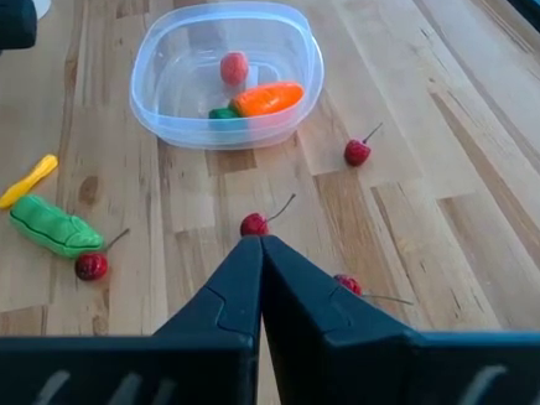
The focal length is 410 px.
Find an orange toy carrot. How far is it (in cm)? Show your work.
Position in the image: (271, 97)
Endpoints: (229, 105), (302, 93)
Size in pixels = √((302 − 229)² + (105 − 93)²) = 74 px
Real size ≈ 6.8 cm
Depth = focal length × real size ÷ size in pixels = 410 × 6.8 ÷ 74 = 37.7 cm
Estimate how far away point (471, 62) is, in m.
0.414
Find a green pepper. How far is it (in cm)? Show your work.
Position in the image: (51, 227)
Endpoints: (46, 247), (64, 212)
Size in pixels = √((64 − 46)² + (247 − 212)²) = 39 px
Real size ≈ 3.1 cm
Depth = focal length × real size ÷ size in pixels = 410 × 3.1 ÷ 39 = 32.6 cm
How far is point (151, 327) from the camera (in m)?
0.296
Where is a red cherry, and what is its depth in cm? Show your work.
Position in the image: (92, 261)
Endpoints: (74, 266), (107, 266)
Size in pixels = 107 − 74 = 33 px
Real size ≈ 2.5 cm
Depth = focal length × real size ÷ size in pixels = 410 × 2.5 ÷ 33 = 31.1 cm
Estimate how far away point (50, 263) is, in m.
0.335
